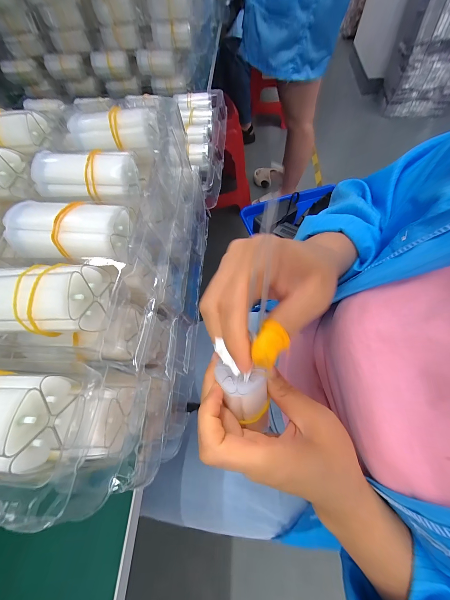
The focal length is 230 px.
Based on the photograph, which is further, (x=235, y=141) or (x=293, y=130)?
(x=235, y=141)

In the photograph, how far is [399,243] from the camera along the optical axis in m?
0.185

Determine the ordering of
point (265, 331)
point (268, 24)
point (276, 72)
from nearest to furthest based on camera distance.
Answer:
point (265, 331) → point (268, 24) → point (276, 72)

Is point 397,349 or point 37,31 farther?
point 37,31

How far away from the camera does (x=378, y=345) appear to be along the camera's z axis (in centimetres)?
17.7

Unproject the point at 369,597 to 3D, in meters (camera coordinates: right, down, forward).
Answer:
(0.115, 0.236, 0.187)

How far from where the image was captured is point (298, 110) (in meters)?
0.881

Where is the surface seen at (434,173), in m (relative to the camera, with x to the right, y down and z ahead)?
(0.163, -0.098, 0.182)

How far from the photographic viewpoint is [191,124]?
0.385 metres

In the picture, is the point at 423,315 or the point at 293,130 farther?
the point at 293,130

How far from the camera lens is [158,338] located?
0.642 ft

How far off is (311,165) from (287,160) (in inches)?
20.84

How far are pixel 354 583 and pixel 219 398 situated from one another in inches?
8.18

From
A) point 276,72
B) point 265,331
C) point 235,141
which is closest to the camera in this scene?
point 265,331

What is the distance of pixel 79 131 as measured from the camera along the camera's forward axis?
18.8 cm

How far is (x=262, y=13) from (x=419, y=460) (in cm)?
110.5

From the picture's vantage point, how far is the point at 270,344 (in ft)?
0.425

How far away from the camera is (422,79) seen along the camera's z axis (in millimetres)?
1627

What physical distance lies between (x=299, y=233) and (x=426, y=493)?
0.230m

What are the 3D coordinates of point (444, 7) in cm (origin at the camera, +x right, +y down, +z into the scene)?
(132.8, -176.6, 141.6)

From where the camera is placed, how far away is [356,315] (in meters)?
0.195

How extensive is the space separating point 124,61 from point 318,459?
25.97 inches

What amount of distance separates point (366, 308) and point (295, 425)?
0.108 meters
